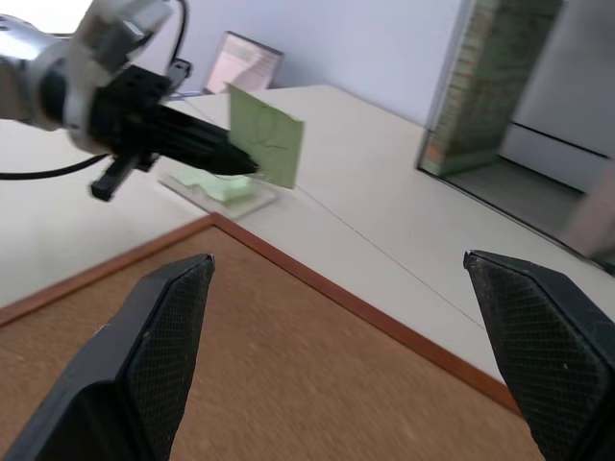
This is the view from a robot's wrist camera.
(1) How much is the distance from the surface at x=513, y=323 to the surface at x=159, y=332? Tell me briefly.
Solution: Roughly 7.1 cm.
(2) Find the distance between the surface at x=373, y=412 and the camera. Tell me briefly.
Solution: 24.2 cm or so.
(3) What's the camera's distance to the surface at x=389, y=195? Tell me briefly.
Solution: Maybe 50.8 cm.
